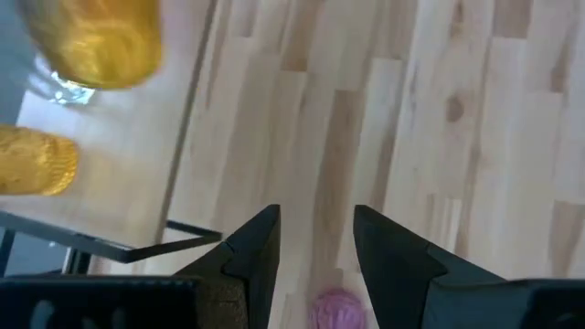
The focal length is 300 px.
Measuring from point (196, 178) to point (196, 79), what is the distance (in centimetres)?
18.0

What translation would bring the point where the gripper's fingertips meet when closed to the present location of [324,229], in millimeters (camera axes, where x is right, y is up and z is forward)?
(29, -62, 273)

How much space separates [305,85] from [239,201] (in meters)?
0.185

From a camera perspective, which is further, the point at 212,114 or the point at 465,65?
the point at 212,114

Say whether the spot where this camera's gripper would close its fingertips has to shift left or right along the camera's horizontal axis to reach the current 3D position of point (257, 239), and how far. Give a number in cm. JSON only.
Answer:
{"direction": "left", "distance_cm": 2.0}

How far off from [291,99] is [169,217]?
24.5cm

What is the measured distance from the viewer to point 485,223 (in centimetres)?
34.6

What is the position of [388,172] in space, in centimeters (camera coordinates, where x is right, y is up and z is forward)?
(11.9, -0.7, 37.5)

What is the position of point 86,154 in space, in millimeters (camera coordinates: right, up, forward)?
(-209, 12, 294)

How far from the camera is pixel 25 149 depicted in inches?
9.81

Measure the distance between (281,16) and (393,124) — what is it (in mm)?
226

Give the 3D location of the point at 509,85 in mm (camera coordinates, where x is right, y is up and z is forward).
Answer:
(263, 100, 358)

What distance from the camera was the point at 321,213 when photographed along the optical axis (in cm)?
38.6

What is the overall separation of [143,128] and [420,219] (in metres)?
0.327

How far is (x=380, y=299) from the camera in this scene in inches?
3.26

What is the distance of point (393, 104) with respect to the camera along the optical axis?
1.259 ft

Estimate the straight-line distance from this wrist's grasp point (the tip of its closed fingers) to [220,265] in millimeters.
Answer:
53

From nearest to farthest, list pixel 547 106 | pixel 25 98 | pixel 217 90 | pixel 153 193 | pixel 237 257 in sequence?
1. pixel 237 257
2. pixel 153 193
3. pixel 25 98
4. pixel 547 106
5. pixel 217 90

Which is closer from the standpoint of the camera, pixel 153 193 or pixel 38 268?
pixel 153 193

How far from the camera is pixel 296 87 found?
16.28 inches

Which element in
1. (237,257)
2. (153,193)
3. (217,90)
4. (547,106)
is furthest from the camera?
(217,90)

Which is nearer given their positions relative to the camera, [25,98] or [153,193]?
[153,193]

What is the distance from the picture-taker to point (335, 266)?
14.76 inches

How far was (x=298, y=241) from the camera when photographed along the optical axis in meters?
0.388

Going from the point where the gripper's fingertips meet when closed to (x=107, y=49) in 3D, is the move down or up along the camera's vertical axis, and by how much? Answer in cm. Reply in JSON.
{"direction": "up", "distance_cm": 7.2}

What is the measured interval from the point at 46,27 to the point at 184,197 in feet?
1.056

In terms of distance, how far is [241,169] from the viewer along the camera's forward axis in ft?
1.364
